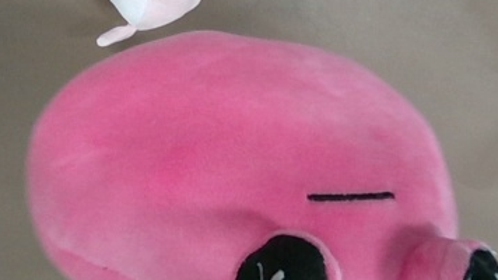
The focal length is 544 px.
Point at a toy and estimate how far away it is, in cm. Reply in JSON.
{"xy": [224, 177], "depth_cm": 18.1}
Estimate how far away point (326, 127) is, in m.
0.19
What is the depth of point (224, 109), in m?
0.19
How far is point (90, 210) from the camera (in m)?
0.18
